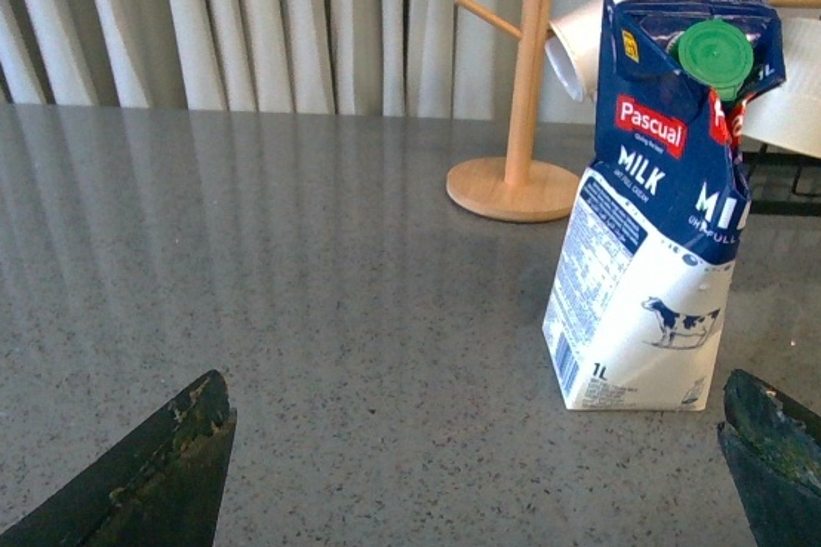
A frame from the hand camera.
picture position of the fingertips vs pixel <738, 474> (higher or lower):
higher
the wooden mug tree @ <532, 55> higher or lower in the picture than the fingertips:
higher
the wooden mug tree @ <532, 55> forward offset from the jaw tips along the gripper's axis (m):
0.400
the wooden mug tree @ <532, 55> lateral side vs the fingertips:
right
